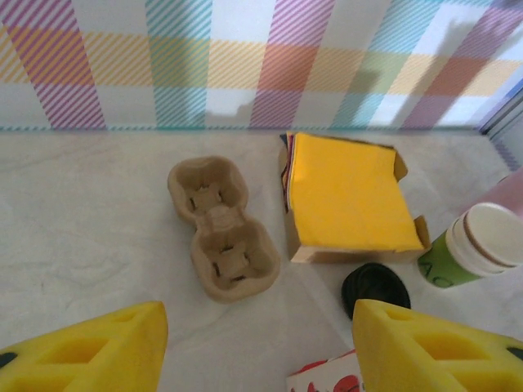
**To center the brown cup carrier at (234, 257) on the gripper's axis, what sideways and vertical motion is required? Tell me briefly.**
You'd move 3.1 centimetres left and 20.2 centimetres down.

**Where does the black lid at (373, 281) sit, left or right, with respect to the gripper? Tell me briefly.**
Looks like right.

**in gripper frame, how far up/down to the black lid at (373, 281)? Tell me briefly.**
It's 23.7 centimetres down.

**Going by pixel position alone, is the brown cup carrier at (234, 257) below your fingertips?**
No.

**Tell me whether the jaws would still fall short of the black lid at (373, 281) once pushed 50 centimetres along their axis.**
no

